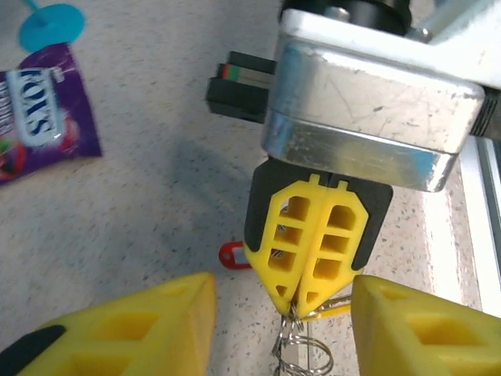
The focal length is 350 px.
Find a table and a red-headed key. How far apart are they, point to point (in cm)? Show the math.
Table: at (152, 202), depth ≈ 30.3 cm
Red-headed key: at (229, 254), depth ≈ 27.7 cm
Offset across the image ≈ 8.0 cm
Depth offset = 30.3 - 27.7 = 2.6 cm
Total distance = √(offset across the image² + depth offset²) = √(8.0² + 2.6²) = 8.4 cm
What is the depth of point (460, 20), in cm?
6.9
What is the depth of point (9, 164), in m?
0.300
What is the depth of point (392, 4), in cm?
14.3
